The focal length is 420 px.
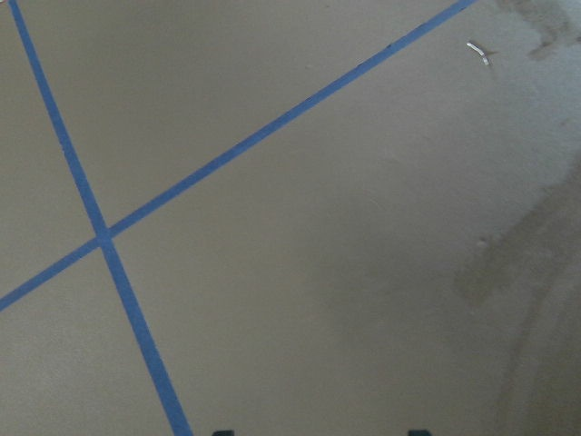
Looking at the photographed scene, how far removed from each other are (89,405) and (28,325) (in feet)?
0.268

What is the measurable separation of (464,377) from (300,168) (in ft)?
0.554

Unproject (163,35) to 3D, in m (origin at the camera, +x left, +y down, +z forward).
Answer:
(0.123, -0.179, 0.410)

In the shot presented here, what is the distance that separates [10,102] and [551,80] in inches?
18.87

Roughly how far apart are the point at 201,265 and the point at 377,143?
14.9cm

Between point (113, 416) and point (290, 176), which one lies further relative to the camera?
point (290, 176)

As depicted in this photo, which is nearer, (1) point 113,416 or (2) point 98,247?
(1) point 113,416

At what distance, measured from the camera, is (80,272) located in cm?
31.0

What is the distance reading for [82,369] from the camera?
0.276 m

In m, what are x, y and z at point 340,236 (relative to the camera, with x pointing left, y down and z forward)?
(-0.033, 0.011, 0.275)

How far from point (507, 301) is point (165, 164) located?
0.258 meters

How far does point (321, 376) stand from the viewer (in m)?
0.240

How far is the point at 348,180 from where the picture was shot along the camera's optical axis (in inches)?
11.48

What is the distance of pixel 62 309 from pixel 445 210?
27.1cm

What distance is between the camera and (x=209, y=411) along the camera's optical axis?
24.6 cm

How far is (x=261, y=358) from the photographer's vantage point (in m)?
0.253

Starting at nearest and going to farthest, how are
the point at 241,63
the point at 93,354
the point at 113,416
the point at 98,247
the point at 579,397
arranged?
the point at 579,397
the point at 113,416
the point at 93,354
the point at 98,247
the point at 241,63

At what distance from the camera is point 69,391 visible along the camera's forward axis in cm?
27.2

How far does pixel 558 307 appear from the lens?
227 mm

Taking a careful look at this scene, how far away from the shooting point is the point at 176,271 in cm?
29.2

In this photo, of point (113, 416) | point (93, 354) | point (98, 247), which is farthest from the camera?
point (98, 247)

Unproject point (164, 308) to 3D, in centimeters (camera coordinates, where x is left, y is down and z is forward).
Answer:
(8.4, 5.9, 28.2)

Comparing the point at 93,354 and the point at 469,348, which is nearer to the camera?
the point at 469,348
